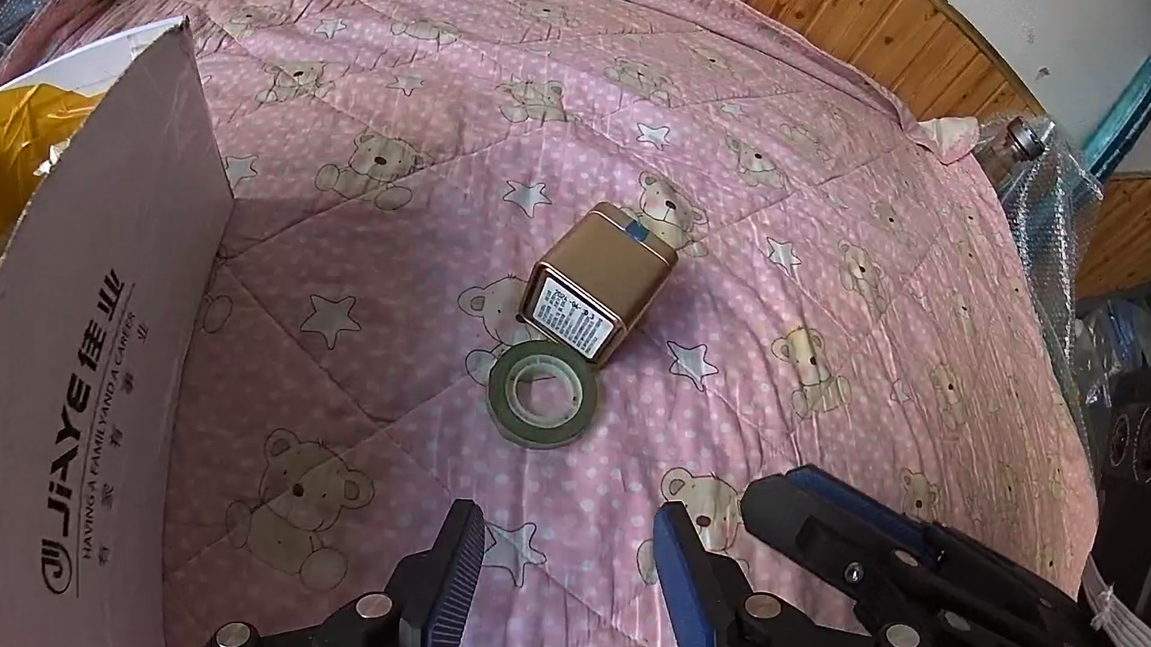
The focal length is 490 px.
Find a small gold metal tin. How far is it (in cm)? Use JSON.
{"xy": [587, 294], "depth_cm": 19.2}
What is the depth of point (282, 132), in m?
0.236
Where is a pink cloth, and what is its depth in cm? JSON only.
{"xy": [423, 94], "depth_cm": 27.5}
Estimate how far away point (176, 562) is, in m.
0.143
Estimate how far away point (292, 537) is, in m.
0.163
